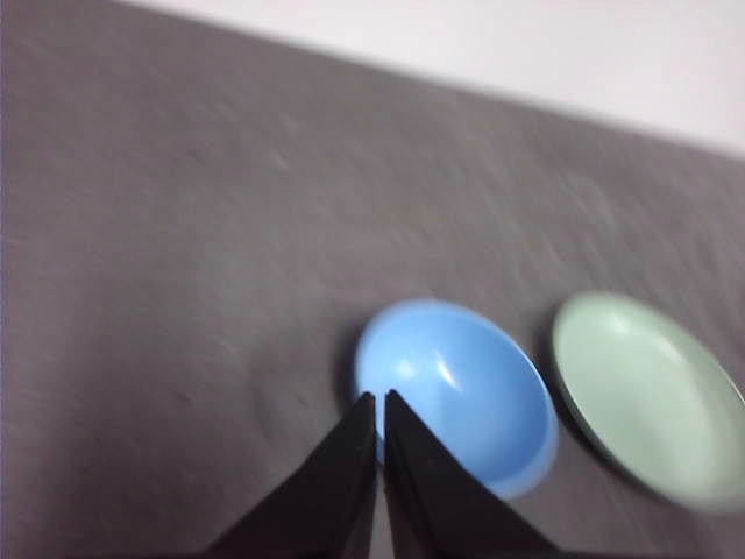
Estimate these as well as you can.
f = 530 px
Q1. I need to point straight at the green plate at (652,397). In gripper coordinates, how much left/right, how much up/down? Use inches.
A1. Right by 9.4 inches / down by 7.5 inches.

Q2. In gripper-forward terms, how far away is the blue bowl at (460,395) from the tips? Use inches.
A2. 8.9 inches.

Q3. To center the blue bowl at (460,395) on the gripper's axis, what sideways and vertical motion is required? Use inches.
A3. Right by 2.2 inches / down by 5.6 inches.

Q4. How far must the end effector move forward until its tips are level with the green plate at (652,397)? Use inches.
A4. 11.8 inches.

